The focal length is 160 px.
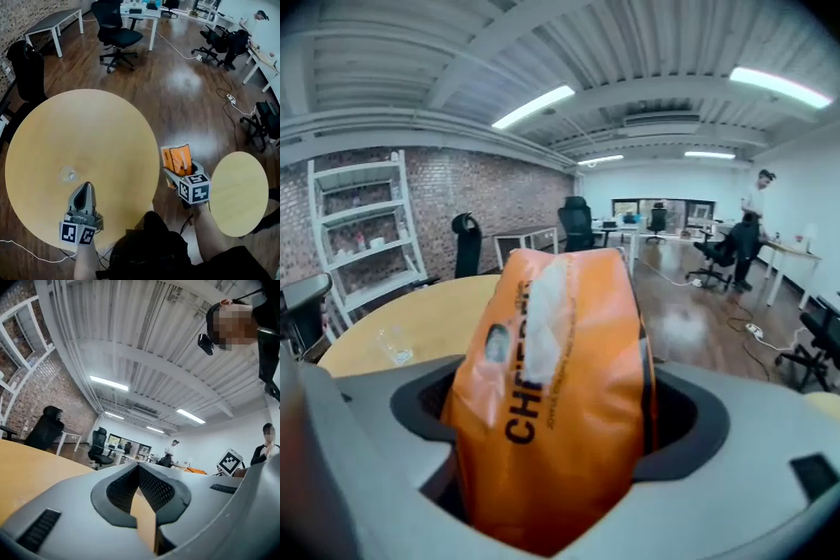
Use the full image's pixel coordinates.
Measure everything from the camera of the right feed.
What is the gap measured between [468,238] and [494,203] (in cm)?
229.6

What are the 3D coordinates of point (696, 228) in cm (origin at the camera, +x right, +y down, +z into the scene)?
(450.9, -167.7, 444.8)

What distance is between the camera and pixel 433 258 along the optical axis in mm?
2086

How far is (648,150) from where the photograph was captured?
369.1 cm

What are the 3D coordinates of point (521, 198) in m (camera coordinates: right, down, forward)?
(-0.882, -1.937, 3.617)

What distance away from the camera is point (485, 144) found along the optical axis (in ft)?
7.915

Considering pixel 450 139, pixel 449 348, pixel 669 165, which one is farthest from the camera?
pixel 669 165

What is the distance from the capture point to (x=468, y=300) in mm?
607

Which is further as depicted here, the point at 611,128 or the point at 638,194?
the point at 638,194

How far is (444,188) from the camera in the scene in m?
2.049

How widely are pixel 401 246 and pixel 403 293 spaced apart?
2.082ft

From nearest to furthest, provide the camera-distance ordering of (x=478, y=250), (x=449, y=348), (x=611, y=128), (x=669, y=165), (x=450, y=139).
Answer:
1. (x=449, y=348)
2. (x=478, y=250)
3. (x=450, y=139)
4. (x=611, y=128)
5. (x=669, y=165)

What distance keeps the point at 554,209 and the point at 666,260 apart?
347.2 centimetres

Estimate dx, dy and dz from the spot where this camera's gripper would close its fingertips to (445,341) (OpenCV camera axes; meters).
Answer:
(-0.307, 0.124, 0.285)

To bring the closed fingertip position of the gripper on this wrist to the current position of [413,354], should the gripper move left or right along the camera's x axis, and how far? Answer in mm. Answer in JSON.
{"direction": "left", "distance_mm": 384}

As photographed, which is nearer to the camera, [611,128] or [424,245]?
[424,245]

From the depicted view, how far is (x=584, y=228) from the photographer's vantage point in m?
2.098

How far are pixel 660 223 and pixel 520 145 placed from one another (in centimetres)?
438.7

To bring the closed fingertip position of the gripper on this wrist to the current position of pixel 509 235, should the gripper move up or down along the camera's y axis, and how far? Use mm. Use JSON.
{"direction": "up", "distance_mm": 848}

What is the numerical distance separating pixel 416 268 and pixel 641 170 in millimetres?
6065

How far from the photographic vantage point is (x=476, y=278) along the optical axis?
0.817 m

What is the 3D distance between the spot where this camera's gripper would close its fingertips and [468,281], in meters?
0.823

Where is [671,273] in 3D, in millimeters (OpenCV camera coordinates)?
(1857, -114, 2467)

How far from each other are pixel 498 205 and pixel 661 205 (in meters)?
4.794

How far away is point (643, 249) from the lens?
3841 millimetres

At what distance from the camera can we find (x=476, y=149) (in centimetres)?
232.1

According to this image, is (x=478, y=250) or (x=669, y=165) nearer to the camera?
(x=478, y=250)
